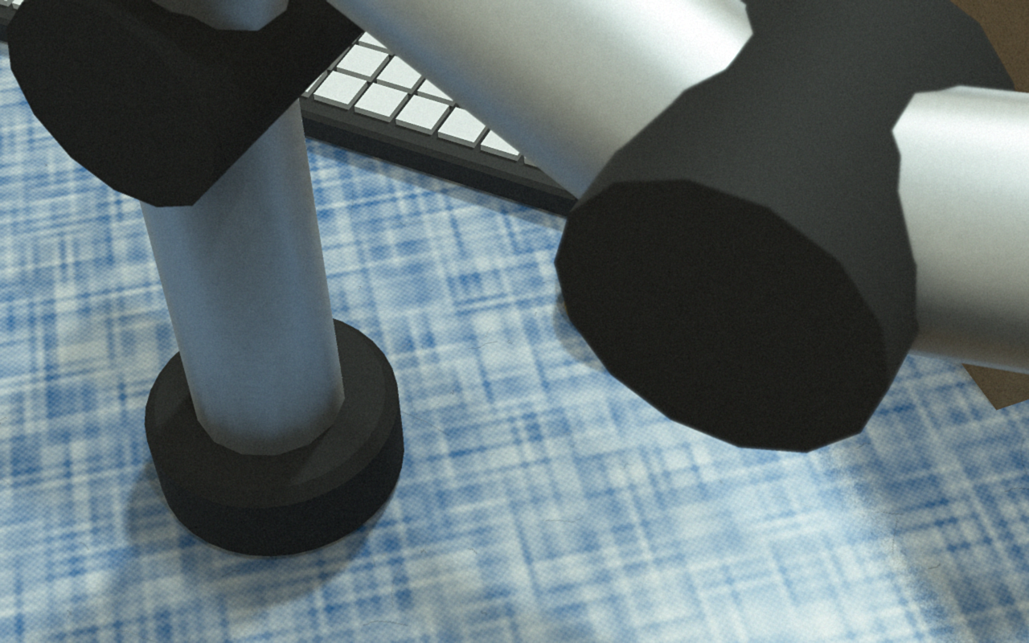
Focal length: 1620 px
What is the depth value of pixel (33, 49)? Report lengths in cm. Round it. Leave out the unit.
40
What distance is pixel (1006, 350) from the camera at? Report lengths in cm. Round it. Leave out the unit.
28
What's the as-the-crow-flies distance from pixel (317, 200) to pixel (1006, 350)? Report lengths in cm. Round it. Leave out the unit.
41
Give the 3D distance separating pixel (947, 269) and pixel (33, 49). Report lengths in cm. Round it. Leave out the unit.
24
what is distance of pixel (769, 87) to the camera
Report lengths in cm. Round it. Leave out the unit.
28
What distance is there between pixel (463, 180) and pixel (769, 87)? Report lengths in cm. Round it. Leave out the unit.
37
